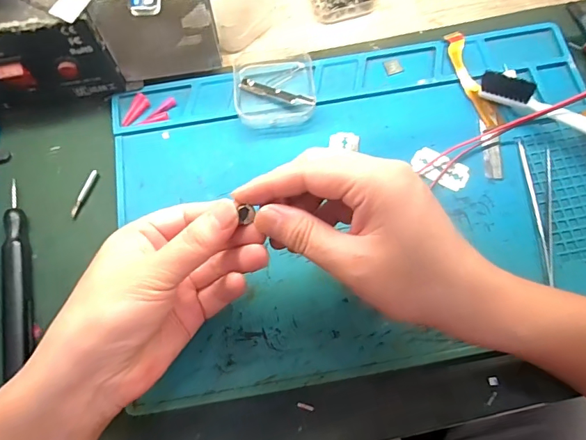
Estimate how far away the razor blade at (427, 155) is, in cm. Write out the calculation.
Edge pixels: (412, 156), (467, 182)
Physical size ≈ 4.6 cm
Apparent size = sqrt((467 - 412)^2 + (182 - 156)^2) = 61 px
Focal length ≈ 430 px
Depth = focal length * physical size / apparent size = 430 * 4.6 / 61 = 32.4 cm
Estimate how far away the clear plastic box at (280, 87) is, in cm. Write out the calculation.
Edge pixels: (233, 92), (315, 92)
Physical size ≈ 6.6 cm
Apparent size = 315 - 233 = 82 px
Depth = focal length * physical size / apparent size = 430 * 6.6 / 82 = 34.6 cm
